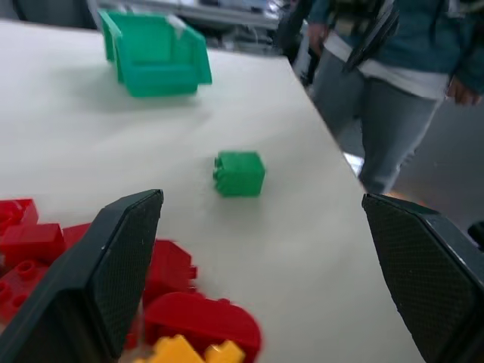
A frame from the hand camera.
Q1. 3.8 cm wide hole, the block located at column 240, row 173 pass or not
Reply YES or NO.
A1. NO.

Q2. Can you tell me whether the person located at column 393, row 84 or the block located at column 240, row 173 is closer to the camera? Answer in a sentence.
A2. Checking the person located at column 393, row 84 against the block located at column 240, row 173, the one with less depth is the block.

